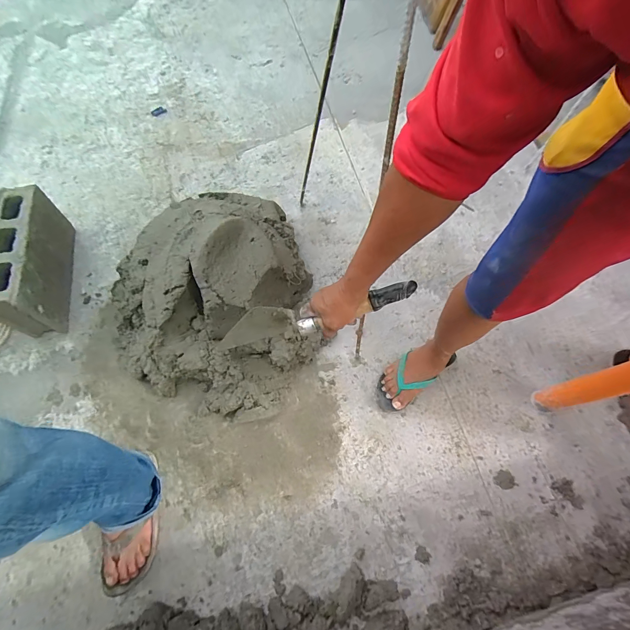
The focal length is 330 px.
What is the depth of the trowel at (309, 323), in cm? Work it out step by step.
Opposite edges: (229, 330), (412, 294)
Real size ≈ 33.5 cm
Size in pixels = √((412 - 229)² + (330 - 294)²) = 187 px
Distance from the camera = focal length × real size / size in pixels = 330 × 33.5 / 187 = 59.1 cm
